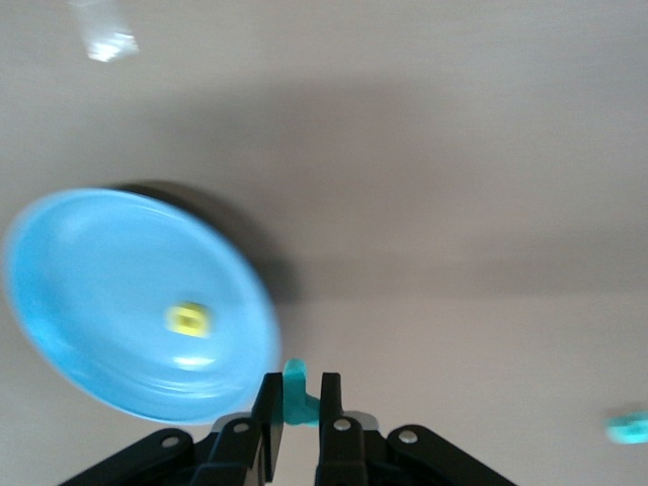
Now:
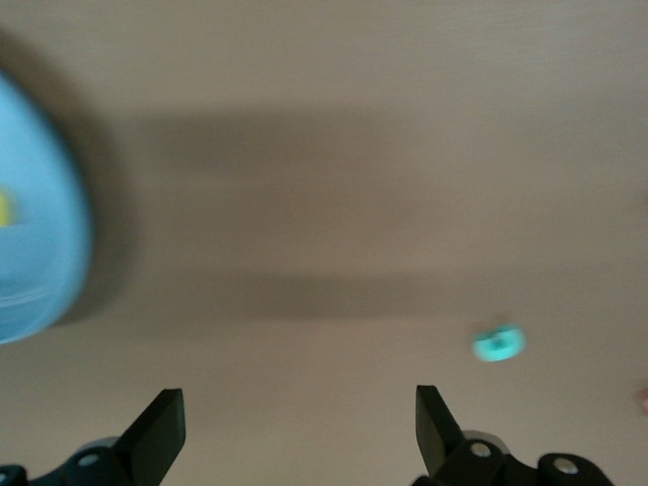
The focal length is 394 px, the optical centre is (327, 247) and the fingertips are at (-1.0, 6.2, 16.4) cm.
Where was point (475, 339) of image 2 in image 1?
[609, 425]
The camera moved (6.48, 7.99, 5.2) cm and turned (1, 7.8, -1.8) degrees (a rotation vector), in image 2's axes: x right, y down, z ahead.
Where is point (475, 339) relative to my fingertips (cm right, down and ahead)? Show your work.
Match in image 1: (609, 425)
Lens distortion: small
Without the rotation = (609, 425) rotated by (-1, -7.8, 1.8) degrees = (531, 426)
Shift in y = 426 − 339 = 87 px
Pixels from centre = 426 − 247 = 179 px
Depth = (focal length × move down − pixels from centre × move ahead) ÷ shift = (394 × 7.99 − 179 × 5.2) ÷ 87 = (3148.06 − 930.8) ÷ 87 = 2217.26 ÷ 87 = 25.5 cm
Right of the camera = (x − centre x) × depth ÷ focal length = (475 − 327) × 25.5 ÷ 394 = 9.6 cm
Down from the camera = (y − centre y) × depth ÷ focal length = (339 − 247) × 25.5 ÷ 394 = 6.0 cm
Offset = (right, down, depth) − fingertips = (9.6, 6.0, 25.5) − (-1.0, 6.2, 16.4) = (10.6, -0.2, 9.1) cm
Between the fingers? no
